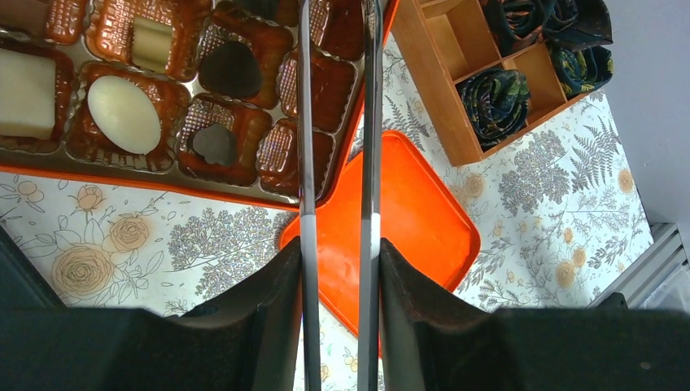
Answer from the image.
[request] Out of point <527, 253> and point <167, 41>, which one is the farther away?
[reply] Point <527, 253> is the more distant one.
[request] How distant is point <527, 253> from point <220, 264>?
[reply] Around 38.8 cm.
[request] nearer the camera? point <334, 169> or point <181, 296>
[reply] Pretty sure it's point <334, 169>.
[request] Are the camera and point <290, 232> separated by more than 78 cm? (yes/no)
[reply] no
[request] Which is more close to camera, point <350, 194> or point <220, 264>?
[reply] Point <220, 264>.
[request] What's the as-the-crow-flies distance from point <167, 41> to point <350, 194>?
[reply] Looks like 22.2 cm.
